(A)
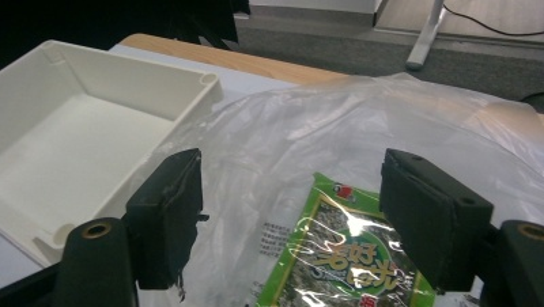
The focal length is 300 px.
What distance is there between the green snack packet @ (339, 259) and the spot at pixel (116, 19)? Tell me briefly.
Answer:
Looks like 136.9 cm.
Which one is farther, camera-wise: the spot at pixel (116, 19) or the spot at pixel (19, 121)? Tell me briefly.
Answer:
The spot at pixel (116, 19) is farther.
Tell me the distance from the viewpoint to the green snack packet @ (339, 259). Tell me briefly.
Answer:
It's about 21.6 cm away.
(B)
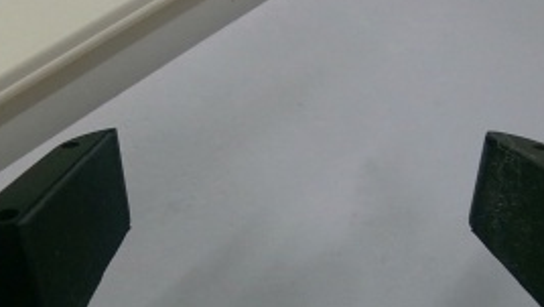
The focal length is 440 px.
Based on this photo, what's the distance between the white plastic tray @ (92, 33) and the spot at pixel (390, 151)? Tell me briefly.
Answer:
I get 13.2 cm.
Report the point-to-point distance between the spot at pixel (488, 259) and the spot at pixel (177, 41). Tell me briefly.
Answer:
The distance is about 14.1 cm.
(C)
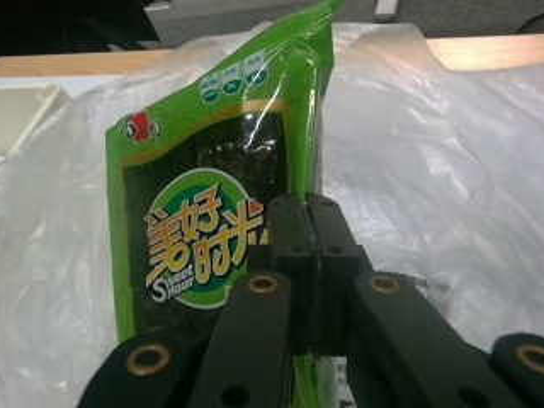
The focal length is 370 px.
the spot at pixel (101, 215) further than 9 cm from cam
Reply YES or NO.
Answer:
YES
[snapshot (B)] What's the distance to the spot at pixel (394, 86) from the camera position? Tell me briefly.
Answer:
That's 16.9 cm.
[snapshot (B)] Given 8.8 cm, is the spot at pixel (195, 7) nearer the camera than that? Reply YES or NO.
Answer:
NO
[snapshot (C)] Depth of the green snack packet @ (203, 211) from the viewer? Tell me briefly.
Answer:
Maybe 13.6 cm.
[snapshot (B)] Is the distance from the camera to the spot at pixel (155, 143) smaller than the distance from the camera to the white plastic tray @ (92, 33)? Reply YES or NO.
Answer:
YES
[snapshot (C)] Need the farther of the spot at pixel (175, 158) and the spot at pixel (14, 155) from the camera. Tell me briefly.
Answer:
I think the spot at pixel (14, 155).
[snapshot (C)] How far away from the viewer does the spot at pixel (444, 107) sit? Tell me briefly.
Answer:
It's 19.9 cm away.
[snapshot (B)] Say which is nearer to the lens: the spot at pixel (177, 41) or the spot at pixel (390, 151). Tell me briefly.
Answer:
It's the spot at pixel (390, 151).
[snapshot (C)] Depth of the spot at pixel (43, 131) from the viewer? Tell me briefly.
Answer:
The depth is 19.8 cm.
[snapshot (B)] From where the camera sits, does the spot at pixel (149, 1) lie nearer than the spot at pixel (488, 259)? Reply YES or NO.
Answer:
NO
